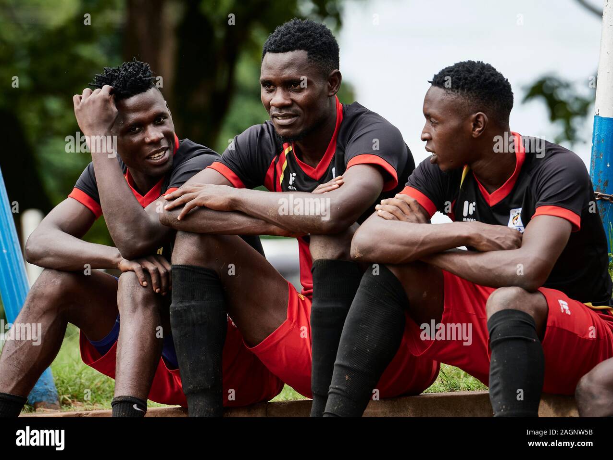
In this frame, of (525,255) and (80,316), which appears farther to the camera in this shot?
(80,316)

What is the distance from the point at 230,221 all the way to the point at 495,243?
1095 millimetres

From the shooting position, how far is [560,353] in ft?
9.20

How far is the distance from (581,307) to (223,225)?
4.76 ft

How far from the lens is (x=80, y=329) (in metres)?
3.69

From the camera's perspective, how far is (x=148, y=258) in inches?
134

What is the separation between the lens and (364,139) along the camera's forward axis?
3427 millimetres

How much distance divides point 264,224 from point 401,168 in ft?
2.40

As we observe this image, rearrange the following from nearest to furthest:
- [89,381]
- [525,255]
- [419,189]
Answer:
1. [525,255]
2. [419,189]
3. [89,381]

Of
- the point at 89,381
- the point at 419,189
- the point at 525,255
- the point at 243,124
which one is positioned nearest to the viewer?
the point at 525,255

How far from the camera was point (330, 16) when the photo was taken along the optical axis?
8.98 meters

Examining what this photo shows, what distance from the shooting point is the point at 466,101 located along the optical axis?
3213 mm

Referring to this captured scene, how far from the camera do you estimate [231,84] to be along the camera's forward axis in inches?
398

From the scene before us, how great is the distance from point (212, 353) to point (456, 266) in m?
1.04

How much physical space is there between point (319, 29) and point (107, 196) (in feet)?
4.21

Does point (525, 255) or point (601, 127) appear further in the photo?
point (601, 127)

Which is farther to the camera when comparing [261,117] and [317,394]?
[261,117]

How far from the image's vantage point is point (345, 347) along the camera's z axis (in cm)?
286

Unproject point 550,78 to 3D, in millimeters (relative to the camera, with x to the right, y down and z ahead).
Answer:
(2693, -1667, 8453)

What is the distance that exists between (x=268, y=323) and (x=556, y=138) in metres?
6.13

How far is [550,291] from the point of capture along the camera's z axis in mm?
2811

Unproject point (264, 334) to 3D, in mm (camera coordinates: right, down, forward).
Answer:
(-183, 452, 3308)

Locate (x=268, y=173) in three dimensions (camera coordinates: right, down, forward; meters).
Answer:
(-0.18, -0.28, 3.77)
